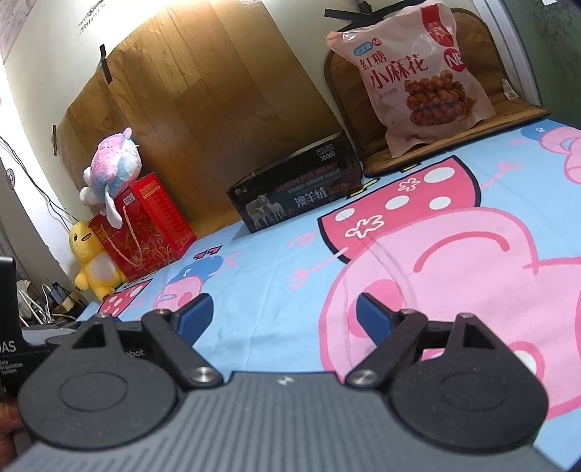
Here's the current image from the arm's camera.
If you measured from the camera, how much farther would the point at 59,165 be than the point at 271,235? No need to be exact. 247 mm
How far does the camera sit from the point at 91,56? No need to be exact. 467 mm
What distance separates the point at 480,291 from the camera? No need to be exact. 134 mm
